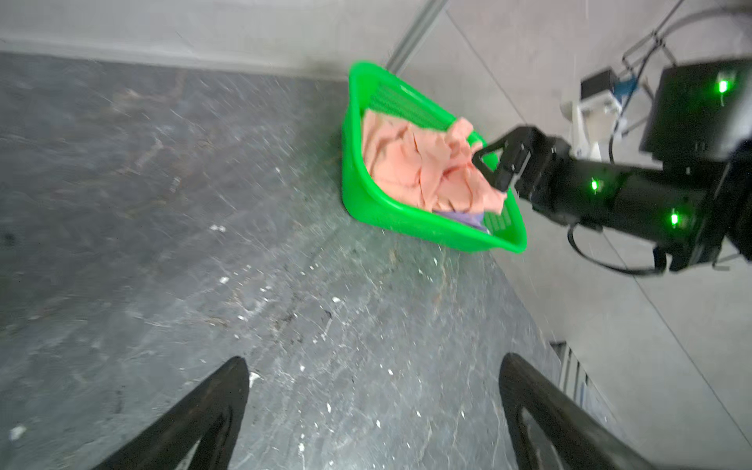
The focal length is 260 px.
[request] Left or right: which way must the jaws travel to line up with the green basket located at (380, 92)?
[reply] right
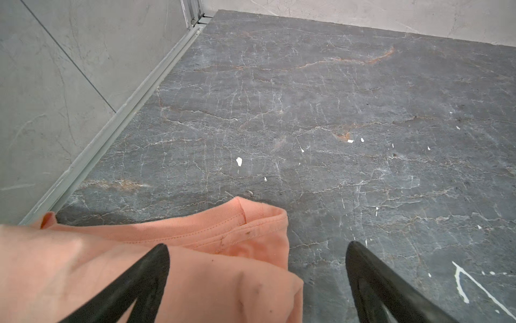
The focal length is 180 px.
[request] Left or right: which way must the jaws travel to line up with the peach cloth located at (60, 264)?
[reply] left
